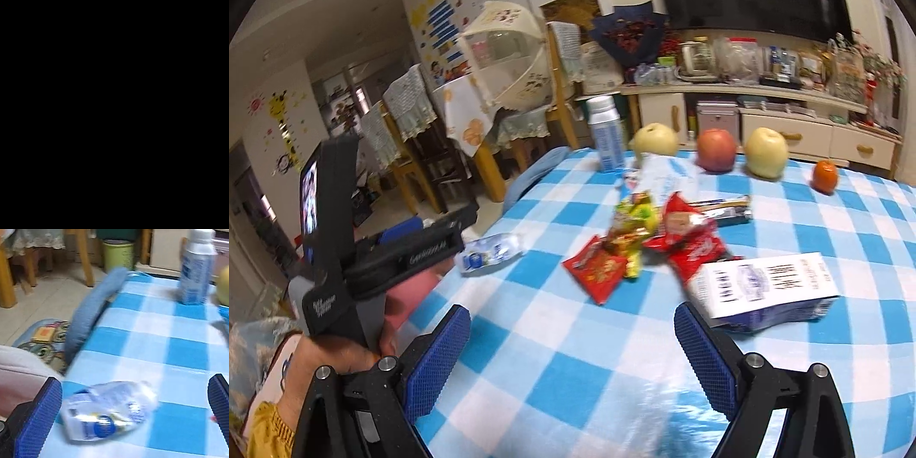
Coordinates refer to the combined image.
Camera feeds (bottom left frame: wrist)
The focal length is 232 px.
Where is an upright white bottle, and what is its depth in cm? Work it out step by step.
Position in the image: (196, 264)
Edges: (181, 262), (213, 269)
Size in the image = sqrt((213 - 181)^2 + (269 - 262)^2) = 33 px
True size ≈ 5.5 cm
Depth = focal length * true size / size in the image = 232 * 5.5 / 33 = 38.7 cm
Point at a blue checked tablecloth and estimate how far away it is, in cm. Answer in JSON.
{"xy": [168, 344], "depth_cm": 31.1}
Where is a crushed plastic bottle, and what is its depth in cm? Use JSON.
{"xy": [106, 410], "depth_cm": 19.2}
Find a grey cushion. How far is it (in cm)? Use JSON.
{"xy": [1, 369], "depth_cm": 25.5}
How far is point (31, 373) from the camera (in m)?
0.252
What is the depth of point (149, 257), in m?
1.436
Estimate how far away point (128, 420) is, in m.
0.190
